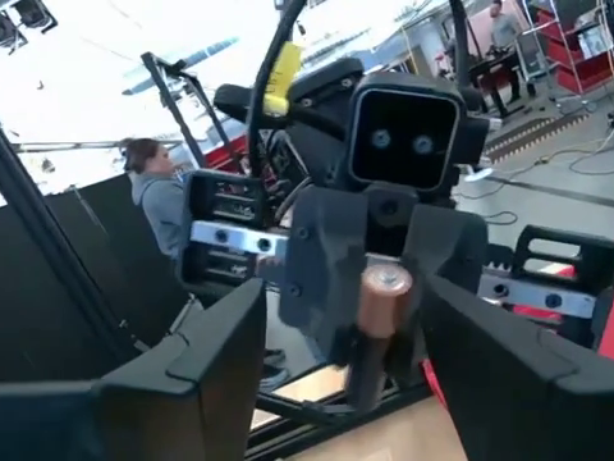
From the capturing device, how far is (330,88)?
24.7 centimetres

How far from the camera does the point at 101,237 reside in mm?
3467

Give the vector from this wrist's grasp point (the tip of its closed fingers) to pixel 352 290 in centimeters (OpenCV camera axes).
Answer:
(0.3, -0.1, 0.9)

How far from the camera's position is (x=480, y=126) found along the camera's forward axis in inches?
6.98

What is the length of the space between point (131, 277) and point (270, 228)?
3.696m

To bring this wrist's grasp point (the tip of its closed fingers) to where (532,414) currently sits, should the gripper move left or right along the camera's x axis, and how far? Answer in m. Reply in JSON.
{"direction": "right", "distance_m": 0.025}

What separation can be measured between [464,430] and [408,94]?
0.132 metres

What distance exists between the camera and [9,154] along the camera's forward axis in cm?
54.3

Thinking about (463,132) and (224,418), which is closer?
(224,418)

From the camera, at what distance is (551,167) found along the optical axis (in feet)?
12.827

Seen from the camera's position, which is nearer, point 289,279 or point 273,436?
point 289,279

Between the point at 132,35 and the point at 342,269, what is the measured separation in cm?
461.3

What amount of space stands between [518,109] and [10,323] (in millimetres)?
5362

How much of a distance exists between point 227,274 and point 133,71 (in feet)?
15.290

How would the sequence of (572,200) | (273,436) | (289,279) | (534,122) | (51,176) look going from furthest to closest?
(534,122)
(51,176)
(572,200)
(273,436)
(289,279)

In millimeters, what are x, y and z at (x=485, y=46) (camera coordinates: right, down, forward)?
(2072, -2134, 4827)

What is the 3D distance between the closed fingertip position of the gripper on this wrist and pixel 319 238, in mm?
51

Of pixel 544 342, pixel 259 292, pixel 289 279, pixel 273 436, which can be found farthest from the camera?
pixel 273 436

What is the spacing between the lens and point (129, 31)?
3938mm

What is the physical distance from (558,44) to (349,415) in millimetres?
4889

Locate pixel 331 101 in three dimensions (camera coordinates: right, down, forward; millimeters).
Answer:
(15, -76, 248)

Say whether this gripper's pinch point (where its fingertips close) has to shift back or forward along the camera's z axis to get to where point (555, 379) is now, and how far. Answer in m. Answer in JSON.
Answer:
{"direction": "back", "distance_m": 0.048}

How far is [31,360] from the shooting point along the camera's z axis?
257.2 cm

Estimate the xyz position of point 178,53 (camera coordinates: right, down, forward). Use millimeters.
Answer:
(-1358, -1869, 4367)

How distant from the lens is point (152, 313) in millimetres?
3612

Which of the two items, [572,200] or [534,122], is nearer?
[572,200]

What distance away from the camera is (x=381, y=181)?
191mm
